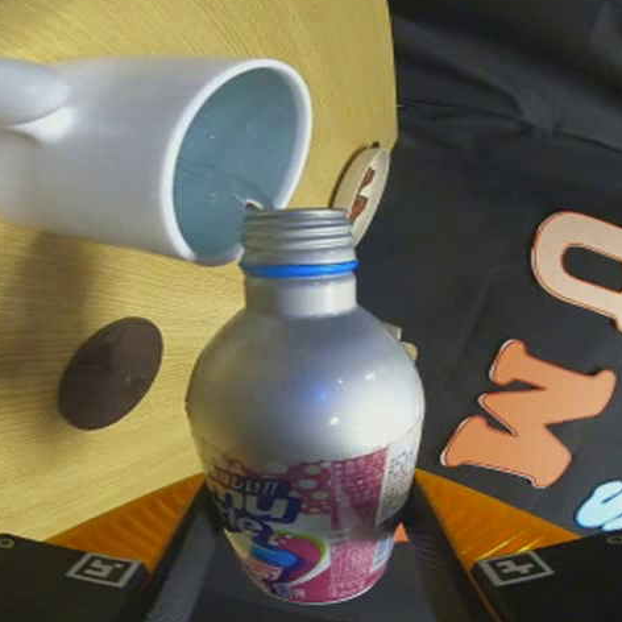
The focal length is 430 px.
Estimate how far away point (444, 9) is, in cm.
51.2
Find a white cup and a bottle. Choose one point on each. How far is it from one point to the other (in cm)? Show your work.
White cup: pixel (121, 150), depth ~ 8.3 cm
Bottle: pixel (303, 407), depth ~ 9.5 cm
Gap in the image plane ~ 7.9 cm
Depth gap = 9.5 - 8.3 = 1.2 cm
Total distance = sqrt(gap in the image plane**2 + depth gap**2) = sqrt(7.9**2 + 1.2**2) = 8.0 cm
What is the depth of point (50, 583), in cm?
5.9
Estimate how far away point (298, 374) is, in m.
0.097
